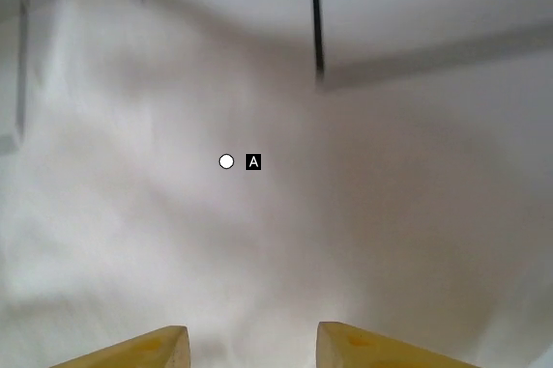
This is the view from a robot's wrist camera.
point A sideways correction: left by 1 cm
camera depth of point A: 18 cm
